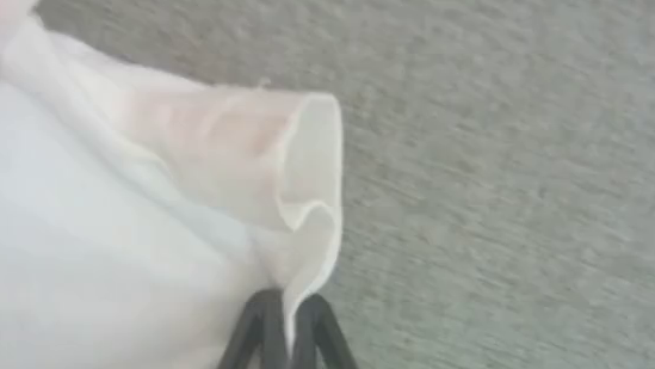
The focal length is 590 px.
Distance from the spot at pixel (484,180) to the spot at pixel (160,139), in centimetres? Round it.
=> 6
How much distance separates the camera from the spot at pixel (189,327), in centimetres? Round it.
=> 10
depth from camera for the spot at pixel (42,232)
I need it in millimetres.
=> 91
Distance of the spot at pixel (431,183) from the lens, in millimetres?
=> 105
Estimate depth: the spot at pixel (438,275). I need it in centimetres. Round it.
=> 10
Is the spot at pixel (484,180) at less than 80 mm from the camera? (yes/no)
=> No
